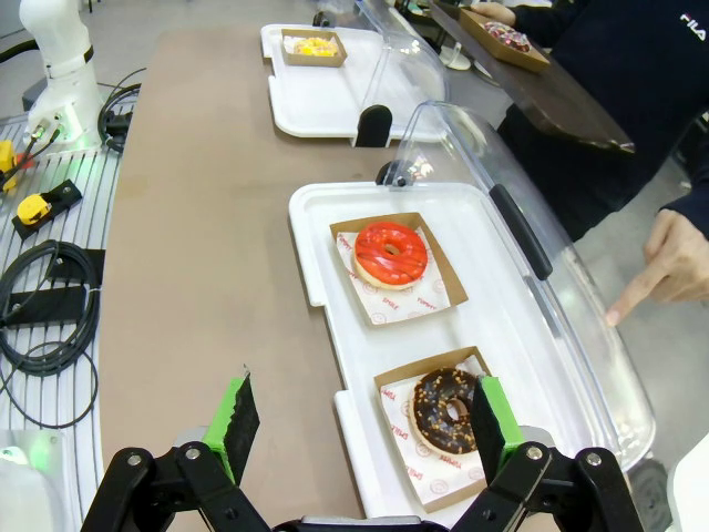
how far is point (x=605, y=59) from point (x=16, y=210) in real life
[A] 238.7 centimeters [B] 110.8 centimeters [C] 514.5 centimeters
[B] 110.8 centimeters
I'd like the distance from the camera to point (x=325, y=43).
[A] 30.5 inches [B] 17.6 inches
[A] 30.5 inches
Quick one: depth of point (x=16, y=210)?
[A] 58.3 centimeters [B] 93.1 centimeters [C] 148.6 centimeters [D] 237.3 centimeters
[A] 58.3 centimeters
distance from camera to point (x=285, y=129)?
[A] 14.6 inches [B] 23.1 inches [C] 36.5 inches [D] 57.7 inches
[B] 23.1 inches
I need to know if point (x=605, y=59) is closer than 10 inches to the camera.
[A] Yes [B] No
[B] No
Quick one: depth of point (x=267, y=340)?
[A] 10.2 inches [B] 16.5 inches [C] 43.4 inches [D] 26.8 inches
[B] 16.5 inches
